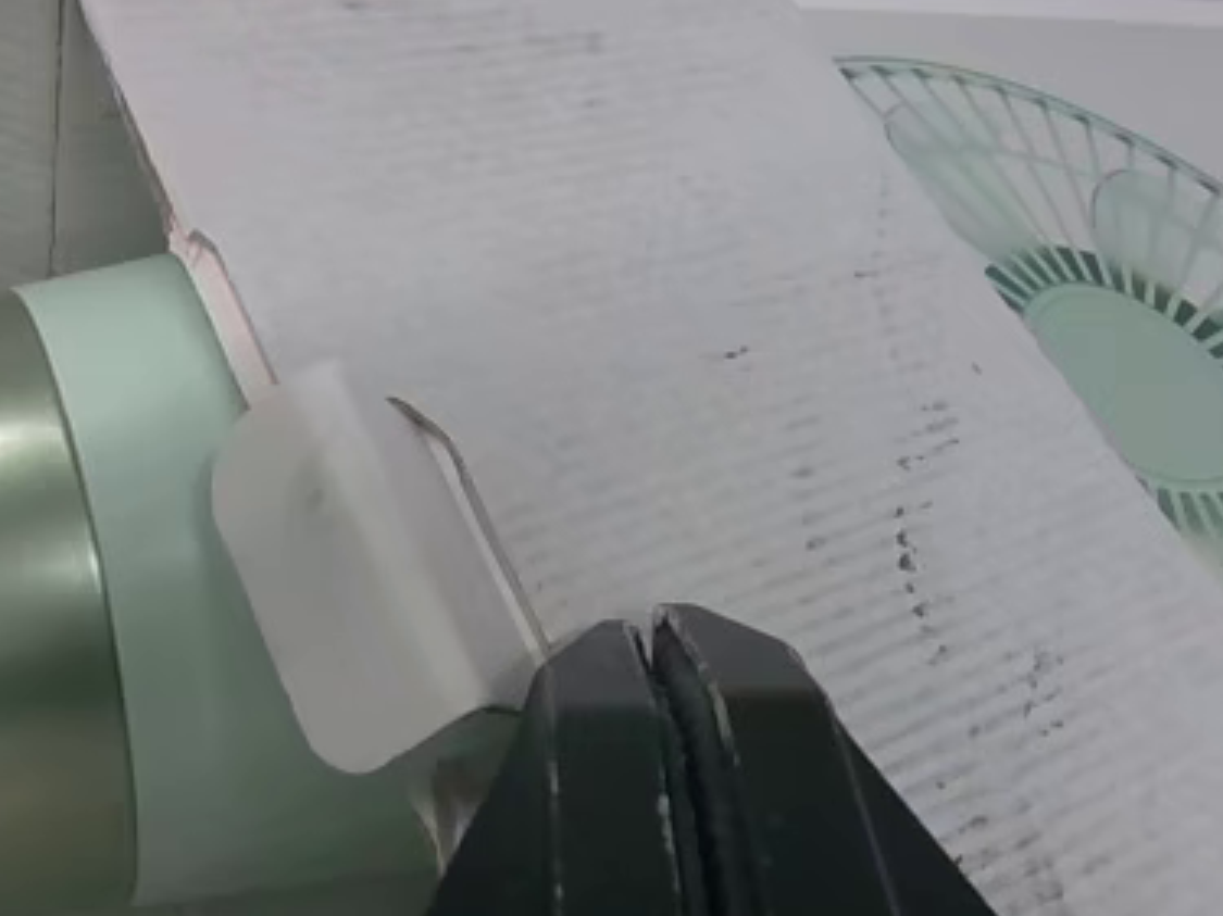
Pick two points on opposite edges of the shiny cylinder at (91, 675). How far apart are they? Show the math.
Physical size: about 5.4 cm
Endpoints: (49, 280), (117, 909)
Size in the image = sqrt((117 - 49)^2 + (909 - 280)^2) = 633 px
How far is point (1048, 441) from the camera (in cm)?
12.5
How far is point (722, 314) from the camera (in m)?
0.120
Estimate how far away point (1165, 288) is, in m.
0.152
